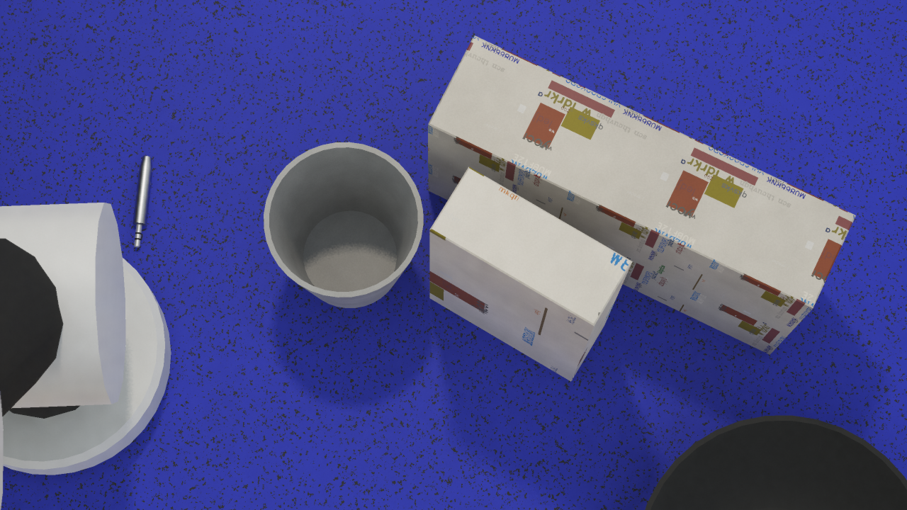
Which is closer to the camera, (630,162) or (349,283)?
(630,162)

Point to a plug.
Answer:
(142, 197)

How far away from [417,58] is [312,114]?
0.072 metres

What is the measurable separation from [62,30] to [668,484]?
1.485 feet

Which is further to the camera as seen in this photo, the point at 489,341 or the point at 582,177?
the point at 489,341

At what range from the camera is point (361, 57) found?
4.085 feet

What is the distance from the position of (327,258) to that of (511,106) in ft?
0.590

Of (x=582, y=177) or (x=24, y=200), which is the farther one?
(x=24, y=200)

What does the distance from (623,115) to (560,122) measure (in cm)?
3.4

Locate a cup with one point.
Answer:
[344, 222]

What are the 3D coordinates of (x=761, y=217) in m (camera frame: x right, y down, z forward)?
(0.161, -0.019, 1.080)

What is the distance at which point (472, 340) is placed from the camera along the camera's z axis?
120.8 centimetres

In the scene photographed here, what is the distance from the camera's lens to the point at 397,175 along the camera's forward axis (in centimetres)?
113.7

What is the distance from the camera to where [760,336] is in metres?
1.176

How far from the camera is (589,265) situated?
103.8 cm

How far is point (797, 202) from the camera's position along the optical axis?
42.60 inches

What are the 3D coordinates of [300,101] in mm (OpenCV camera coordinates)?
(-92, -92, 1238)

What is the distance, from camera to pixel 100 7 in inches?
49.22

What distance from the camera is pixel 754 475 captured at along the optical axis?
1.181 m
